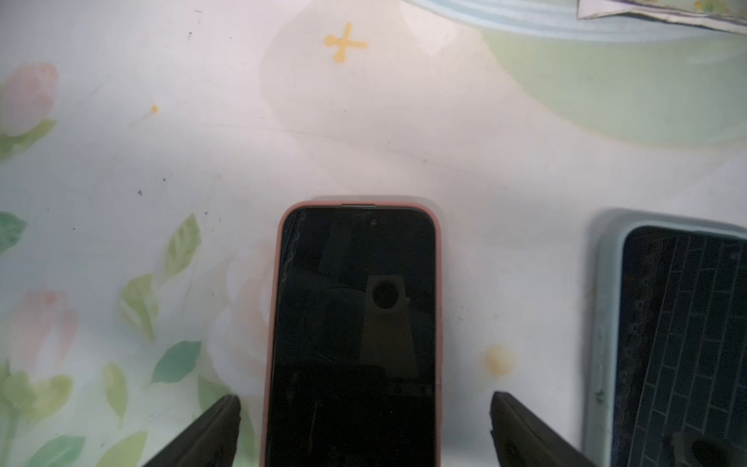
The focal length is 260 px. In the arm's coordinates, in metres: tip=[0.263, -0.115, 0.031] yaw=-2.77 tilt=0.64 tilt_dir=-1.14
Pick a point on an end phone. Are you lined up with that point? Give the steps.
End phone: at (355, 323)
Where the gripper would land, going straight down: (366, 382)
Error right in the image ≈ -0.004 m
Error up in the image ≈ 0.023 m
Image right, in the arm's axes = (cos(yaw), sin(yaw)) = (cos(-2.77), sin(-2.77)) = (-0.932, -0.363)
Image up, in the arm's axes = (-sin(yaw), cos(yaw)) = (0.363, -0.932)
Move = error right × image right + error up × image up = -0.004 × (-0.932, -0.363) + 0.023 × (0.363, -0.932) = (0.012, -0.020) m
New position = tip + move = (0.263, -0.115) + (0.012, -0.020) = (0.275, -0.135) m
Distance to move = √(0.012² + (-0.020)²) = 0.023 m
Lined up (within 0.02 m)? 0.023 ≥ 0.02, so no
